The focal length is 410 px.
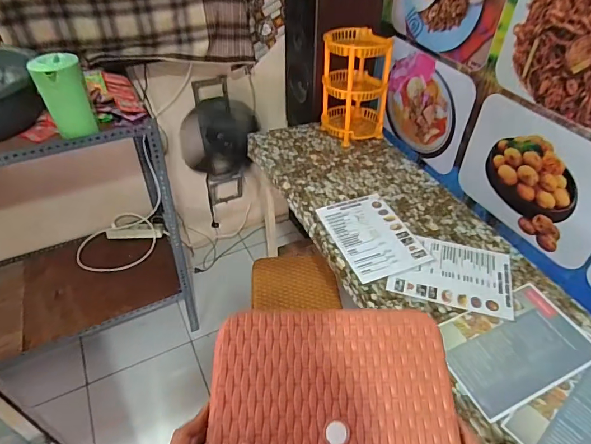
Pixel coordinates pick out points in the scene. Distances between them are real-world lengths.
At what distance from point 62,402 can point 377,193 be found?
134.1 centimetres

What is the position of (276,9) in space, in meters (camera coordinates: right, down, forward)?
(-0.074, -0.852, 1.634)

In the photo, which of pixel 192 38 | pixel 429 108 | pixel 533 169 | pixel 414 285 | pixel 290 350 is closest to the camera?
pixel 290 350

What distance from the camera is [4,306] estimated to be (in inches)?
66.30

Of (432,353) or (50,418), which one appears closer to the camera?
(432,353)

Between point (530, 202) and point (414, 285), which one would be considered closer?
point (414, 285)

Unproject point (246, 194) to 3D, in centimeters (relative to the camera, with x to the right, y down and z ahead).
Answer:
(-24.7, -14.2, 210.3)

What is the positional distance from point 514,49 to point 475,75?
17.3cm

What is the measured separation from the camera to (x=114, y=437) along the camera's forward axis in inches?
60.31

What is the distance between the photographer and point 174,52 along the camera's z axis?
1487 millimetres

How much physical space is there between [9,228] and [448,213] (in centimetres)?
180.3

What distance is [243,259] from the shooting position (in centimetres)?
216.6

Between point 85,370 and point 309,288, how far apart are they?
960mm

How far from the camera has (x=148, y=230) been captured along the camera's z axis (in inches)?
72.56

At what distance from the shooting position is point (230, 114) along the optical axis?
5.978ft

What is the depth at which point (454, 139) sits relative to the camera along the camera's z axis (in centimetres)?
158.1

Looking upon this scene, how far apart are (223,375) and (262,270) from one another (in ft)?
3.126

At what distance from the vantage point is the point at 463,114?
4.955 ft

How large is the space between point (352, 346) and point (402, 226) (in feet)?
2.275

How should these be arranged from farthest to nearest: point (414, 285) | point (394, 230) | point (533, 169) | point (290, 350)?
1. point (533, 169)
2. point (394, 230)
3. point (414, 285)
4. point (290, 350)

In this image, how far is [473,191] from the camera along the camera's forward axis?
156.3cm

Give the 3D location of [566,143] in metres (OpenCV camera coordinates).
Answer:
(0.827, -0.240, 1.187)

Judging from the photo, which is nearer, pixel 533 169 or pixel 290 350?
pixel 290 350
